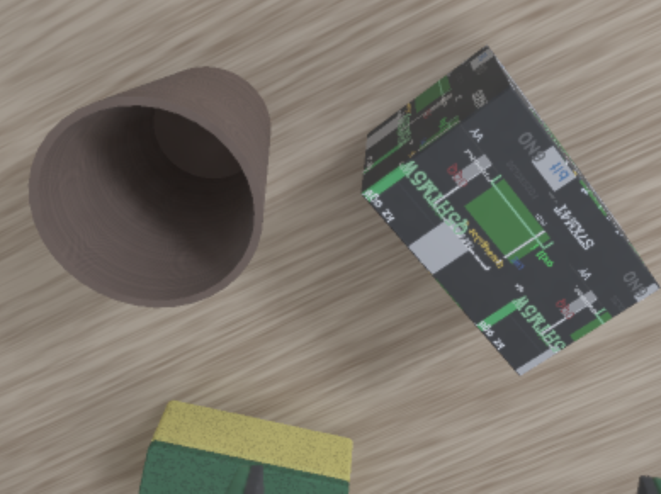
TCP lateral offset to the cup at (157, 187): left by 0.116 metres
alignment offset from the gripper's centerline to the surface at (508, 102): right by 0.028 metres, up by 0.026 metres
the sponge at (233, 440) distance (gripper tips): 0.277 metres
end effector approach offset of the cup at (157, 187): 0.195 metres
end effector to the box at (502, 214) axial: 0.151 metres
